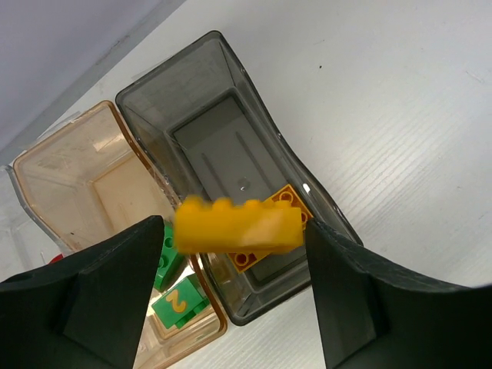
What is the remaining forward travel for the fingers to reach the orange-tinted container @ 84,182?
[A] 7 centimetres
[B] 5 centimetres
[A]
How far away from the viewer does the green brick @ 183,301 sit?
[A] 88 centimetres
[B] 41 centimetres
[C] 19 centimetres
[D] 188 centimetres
[C]
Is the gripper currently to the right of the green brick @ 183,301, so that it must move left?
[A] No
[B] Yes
[B]
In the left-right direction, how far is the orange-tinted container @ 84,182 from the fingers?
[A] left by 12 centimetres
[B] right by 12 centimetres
[A]
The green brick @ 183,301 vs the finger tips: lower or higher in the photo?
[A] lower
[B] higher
[A]
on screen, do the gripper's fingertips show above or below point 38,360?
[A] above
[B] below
[A]
